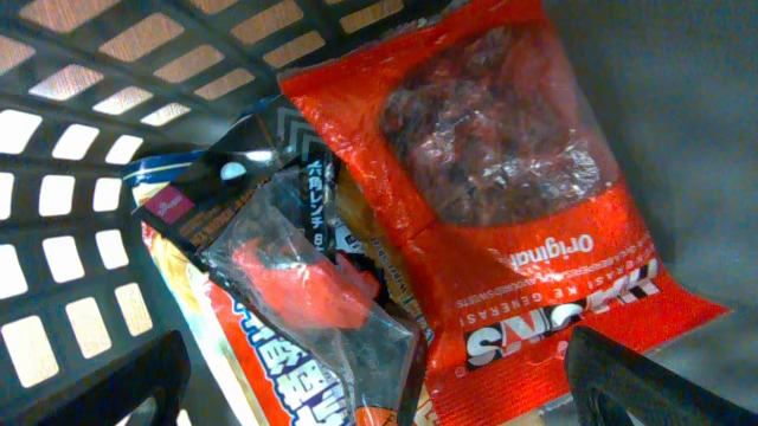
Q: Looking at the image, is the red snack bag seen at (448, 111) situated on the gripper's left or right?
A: Looks like right.
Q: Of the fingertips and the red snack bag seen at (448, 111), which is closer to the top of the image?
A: The red snack bag seen at (448, 111) is closer to the top edge than the fingertips.
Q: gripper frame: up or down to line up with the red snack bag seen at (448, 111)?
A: Shift up.
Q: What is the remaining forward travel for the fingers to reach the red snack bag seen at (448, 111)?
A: Still 7.1 cm.
